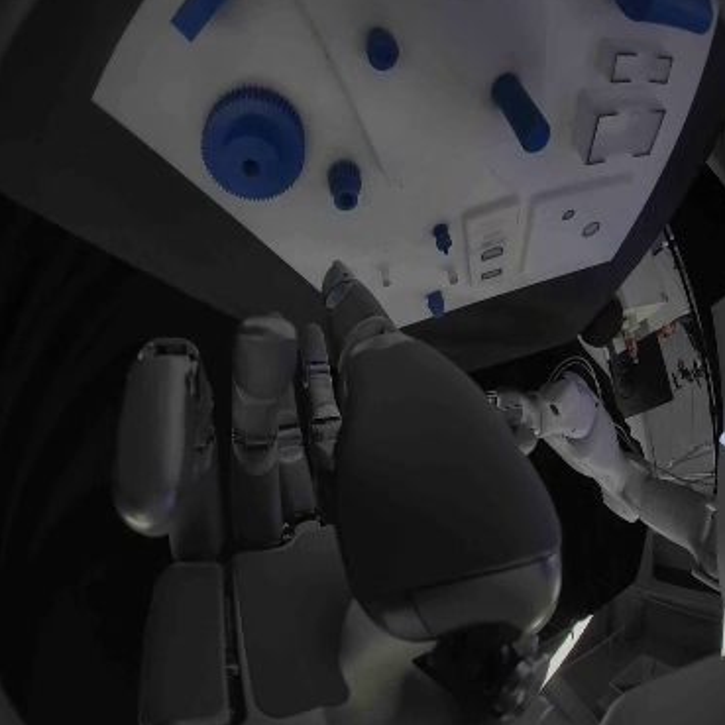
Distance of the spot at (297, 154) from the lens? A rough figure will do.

Around 138 millimeters.

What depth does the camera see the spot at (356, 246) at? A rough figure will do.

It's 240 millimeters away.

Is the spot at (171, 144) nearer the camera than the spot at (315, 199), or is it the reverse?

The spot at (171, 144) is nearer.

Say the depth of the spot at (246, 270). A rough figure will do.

The depth is 246 millimeters.

